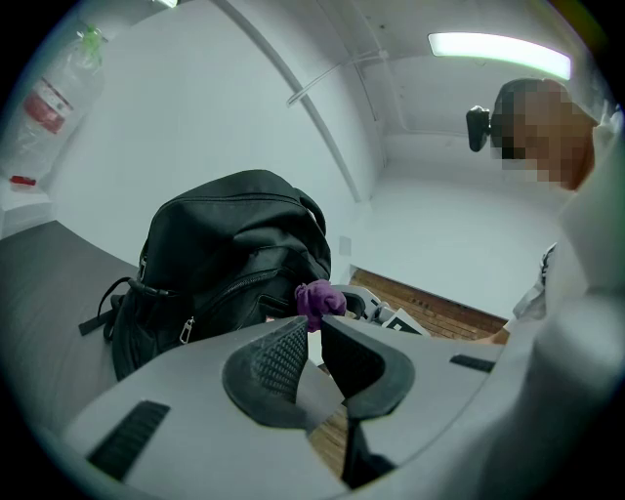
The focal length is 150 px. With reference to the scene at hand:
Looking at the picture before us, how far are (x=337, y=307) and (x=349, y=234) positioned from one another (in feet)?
4.795

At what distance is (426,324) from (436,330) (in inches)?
4.33

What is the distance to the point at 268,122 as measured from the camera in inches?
27.41

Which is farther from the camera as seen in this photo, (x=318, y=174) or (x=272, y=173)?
(x=318, y=174)

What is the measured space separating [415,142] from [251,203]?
7.544ft

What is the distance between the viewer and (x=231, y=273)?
141mm

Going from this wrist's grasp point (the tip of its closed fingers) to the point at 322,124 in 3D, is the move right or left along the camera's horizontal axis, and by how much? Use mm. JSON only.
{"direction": "right", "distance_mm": 73}

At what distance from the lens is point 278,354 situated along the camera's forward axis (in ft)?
0.234

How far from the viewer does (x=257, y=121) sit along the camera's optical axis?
2.134 ft

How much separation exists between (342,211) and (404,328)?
4.685ft

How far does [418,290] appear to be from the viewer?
1251mm

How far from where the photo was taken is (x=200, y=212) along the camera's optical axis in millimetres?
129

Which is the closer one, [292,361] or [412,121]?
[292,361]

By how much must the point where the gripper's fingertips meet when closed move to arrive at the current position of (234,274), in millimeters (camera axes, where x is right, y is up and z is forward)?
(-87, 23, 30)

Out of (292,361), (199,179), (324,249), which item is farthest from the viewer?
(199,179)

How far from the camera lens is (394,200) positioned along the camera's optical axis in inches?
64.73

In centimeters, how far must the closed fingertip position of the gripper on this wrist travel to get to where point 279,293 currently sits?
14.2

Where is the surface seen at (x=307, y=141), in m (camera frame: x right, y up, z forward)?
(-0.037, 0.755, 0.939)

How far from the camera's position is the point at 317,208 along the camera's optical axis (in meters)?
0.270

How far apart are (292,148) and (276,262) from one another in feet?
3.172

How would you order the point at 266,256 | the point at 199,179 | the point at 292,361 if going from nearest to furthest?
the point at 292,361 → the point at 266,256 → the point at 199,179

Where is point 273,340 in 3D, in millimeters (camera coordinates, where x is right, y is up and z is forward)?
(-21, -52, 71)

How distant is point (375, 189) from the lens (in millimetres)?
1844

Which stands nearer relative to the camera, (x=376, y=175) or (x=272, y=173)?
(x=272, y=173)

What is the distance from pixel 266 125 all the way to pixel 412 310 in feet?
6.198

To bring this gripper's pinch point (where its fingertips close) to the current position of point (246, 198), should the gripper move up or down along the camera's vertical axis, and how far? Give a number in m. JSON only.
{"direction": "up", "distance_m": 0.108}

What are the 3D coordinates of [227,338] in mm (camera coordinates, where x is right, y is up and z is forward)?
(-48, -52, 68)
